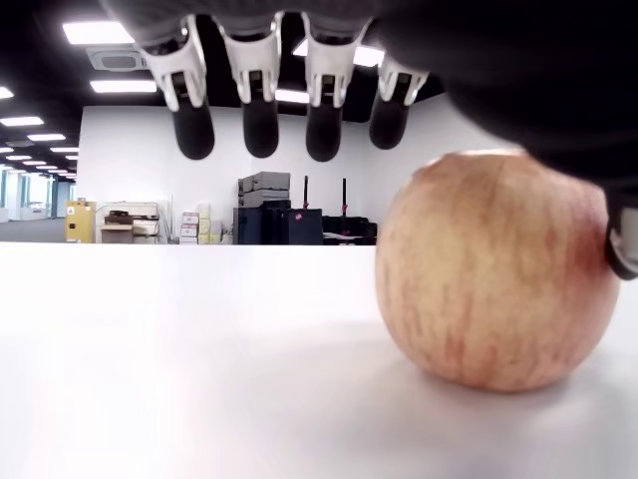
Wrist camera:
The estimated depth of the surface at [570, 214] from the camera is 9.1 cm.
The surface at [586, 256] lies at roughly 8.9 cm from the camera.
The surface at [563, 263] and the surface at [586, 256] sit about 0.8 cm from each other.
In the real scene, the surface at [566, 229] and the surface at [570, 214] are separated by 0.5 cm, point to point.
